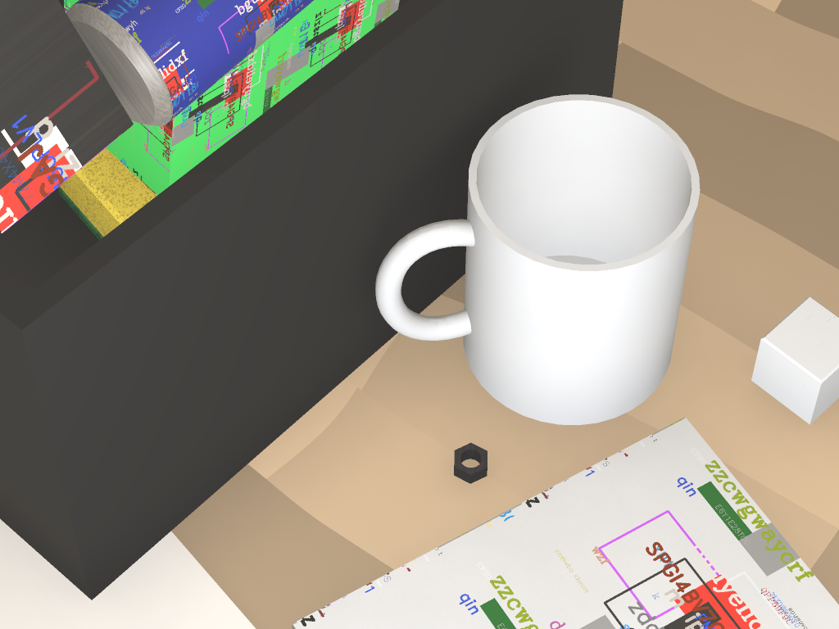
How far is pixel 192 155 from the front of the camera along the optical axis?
2.664ft

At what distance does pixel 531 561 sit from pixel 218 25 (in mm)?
226

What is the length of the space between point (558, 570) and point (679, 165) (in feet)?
0.519

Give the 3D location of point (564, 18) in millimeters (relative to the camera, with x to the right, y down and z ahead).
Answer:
(56, -114, 791)

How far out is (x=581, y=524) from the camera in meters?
0.771

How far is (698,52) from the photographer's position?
93.5 cm

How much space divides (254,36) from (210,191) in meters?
0.098

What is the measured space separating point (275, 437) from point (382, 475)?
0.044 meters

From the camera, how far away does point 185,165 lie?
0.814m

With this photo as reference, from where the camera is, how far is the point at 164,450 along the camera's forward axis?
74.1 cm

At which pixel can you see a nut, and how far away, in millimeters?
[470, 454], 801 millimeters

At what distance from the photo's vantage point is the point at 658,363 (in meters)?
0.807

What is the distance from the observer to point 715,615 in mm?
749

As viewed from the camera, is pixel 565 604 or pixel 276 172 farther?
pixel 565 604

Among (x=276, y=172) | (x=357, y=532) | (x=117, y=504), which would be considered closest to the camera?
(x=276, y=172)

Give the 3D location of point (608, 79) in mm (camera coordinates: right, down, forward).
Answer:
(78, -98, 855)

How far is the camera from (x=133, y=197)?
82.8cm
